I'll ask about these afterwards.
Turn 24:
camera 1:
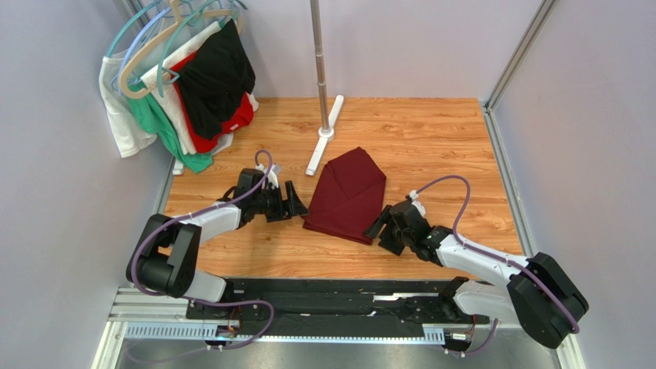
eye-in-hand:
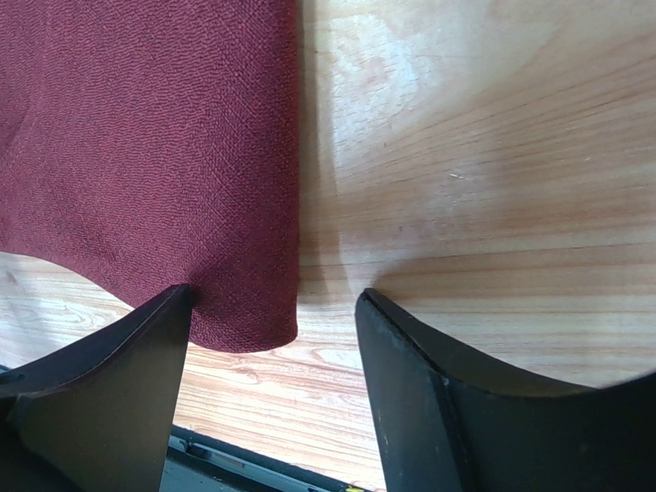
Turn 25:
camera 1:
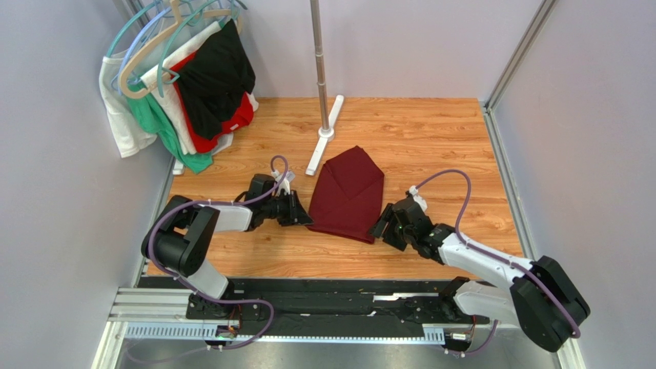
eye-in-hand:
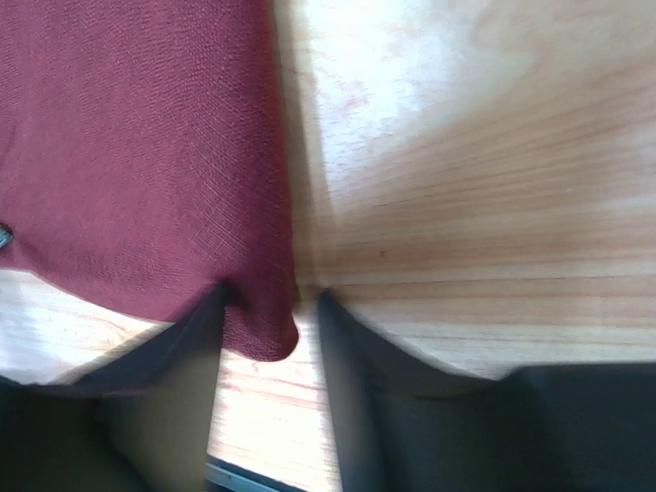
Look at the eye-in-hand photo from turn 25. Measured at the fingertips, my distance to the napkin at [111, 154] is 0.08 meters.
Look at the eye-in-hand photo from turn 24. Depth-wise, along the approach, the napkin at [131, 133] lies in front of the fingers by 0.06 meters.
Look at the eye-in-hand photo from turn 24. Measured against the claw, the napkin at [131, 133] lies left.
